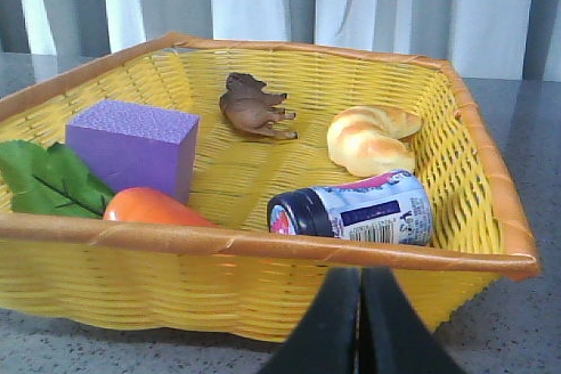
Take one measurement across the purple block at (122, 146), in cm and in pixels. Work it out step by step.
Actual size ≈ 7.2 cm
Edge pixels: (67, 137), (192, 158)
Size in the image = √((192 − 67)² + (158 − 137)²) = 127 px
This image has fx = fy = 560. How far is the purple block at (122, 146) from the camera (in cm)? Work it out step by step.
Depth = focal length × actual size / size in the image = 560 × 7.2 / 127 = 31.7 cm
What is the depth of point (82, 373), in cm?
25.4
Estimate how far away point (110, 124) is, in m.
0.321
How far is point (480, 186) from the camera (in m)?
0.307
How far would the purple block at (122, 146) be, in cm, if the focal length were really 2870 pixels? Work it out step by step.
Depth = focal length × actual size / size in the image = 2870 × 7.2 / 127 = 162.7 cm
